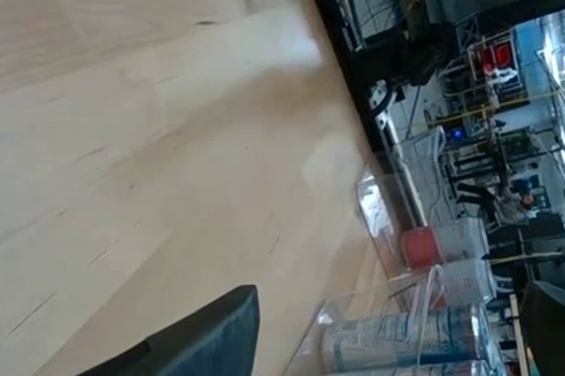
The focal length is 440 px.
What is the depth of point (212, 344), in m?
0.078
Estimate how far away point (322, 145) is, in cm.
48.6
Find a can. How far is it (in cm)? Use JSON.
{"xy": [369, 343], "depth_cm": 34.1}
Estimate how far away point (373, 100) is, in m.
0.631
